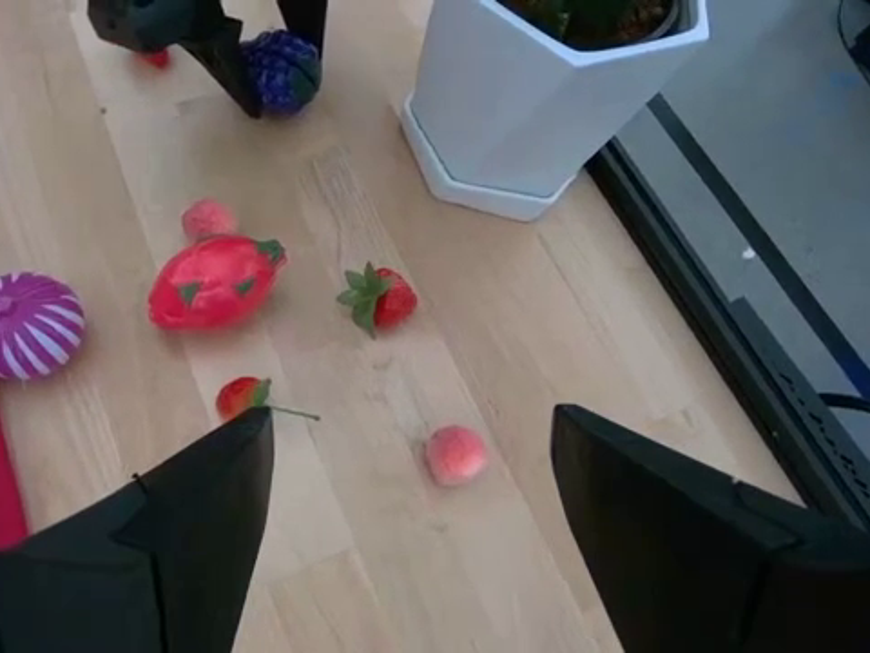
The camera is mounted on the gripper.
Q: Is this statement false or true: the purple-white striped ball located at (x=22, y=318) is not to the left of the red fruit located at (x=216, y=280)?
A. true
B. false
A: B.
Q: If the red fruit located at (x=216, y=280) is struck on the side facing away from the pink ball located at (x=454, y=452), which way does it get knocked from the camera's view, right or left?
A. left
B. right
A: B.
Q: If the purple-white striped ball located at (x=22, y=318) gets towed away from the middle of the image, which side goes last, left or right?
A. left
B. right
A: B.
